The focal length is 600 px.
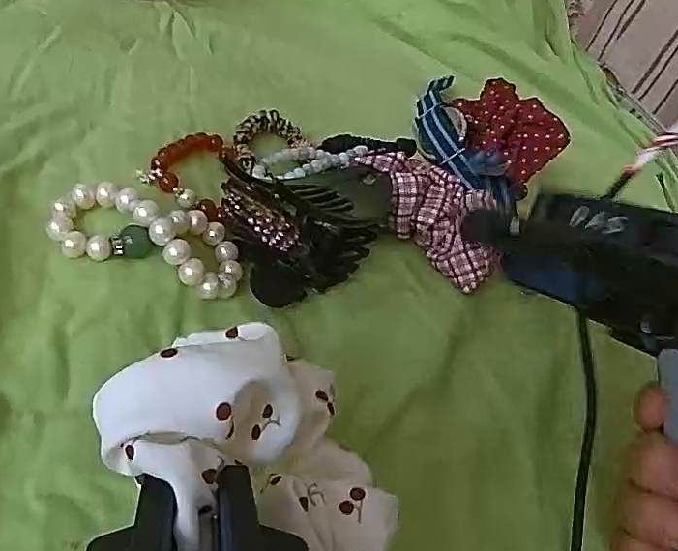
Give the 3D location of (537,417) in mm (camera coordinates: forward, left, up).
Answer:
(258, -93, -62)

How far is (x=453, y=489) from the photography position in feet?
0.680

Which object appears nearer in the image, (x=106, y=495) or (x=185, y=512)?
(x=185, y=512)

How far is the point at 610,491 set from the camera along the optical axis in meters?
0.250

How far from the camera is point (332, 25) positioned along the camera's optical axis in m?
0.459

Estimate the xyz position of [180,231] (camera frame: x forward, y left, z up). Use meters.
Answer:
(0.218, 0.059, 0.017)

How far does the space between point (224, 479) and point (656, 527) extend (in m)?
0.162

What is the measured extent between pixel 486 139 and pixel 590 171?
170 millimetres

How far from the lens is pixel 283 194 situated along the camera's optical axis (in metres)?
0.243

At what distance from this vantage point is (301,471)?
13.4 centimetres

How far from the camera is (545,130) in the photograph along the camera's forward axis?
359 millimetres

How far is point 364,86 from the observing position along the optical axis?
40.4 centimetres

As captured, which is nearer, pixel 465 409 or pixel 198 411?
pixel 198 411

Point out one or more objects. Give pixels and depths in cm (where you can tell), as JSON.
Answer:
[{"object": "plaid scrunchie", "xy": [433, 205], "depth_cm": 29.3}, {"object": "pearl bracelet", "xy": [133, 240]}, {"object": "white cherry-print scrunchie", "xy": [231, 381], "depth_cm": 11.9}]

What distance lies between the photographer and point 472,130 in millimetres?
382

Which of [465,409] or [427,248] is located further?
[427,248]

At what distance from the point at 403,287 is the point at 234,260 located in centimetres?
8.5
